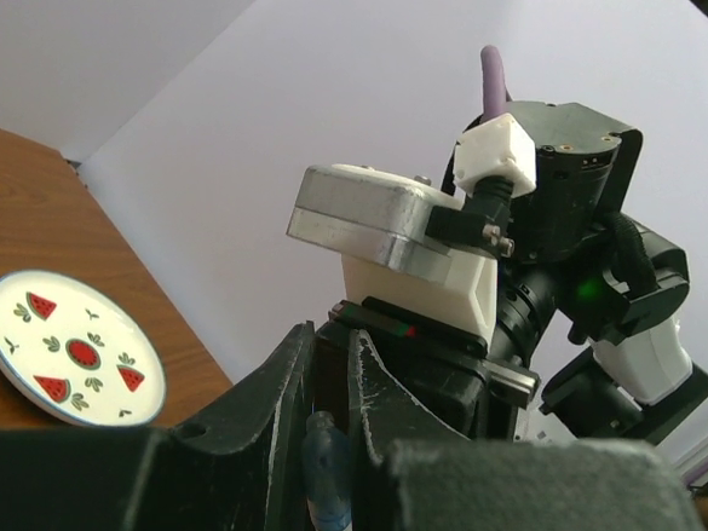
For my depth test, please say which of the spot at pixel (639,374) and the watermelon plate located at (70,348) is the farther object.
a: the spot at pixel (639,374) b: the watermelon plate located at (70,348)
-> b
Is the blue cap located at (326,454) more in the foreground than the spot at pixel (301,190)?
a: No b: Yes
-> b
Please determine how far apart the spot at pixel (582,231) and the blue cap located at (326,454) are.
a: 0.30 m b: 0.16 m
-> b
